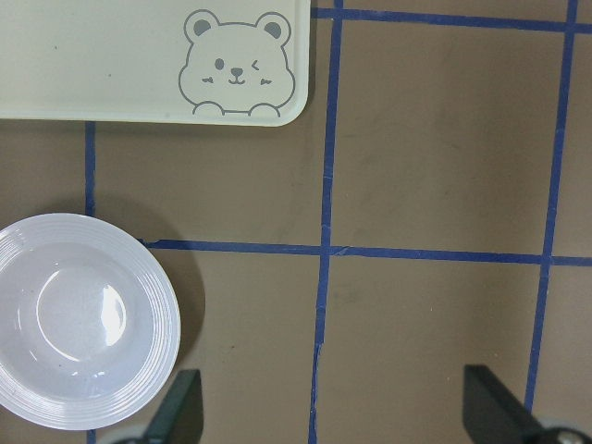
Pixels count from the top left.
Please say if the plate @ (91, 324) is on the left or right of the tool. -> left
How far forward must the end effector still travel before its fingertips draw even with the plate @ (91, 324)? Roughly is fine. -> 0.29 metres
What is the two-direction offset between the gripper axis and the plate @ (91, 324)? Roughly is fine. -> left: 0.23 metres and down: 0.08 metres
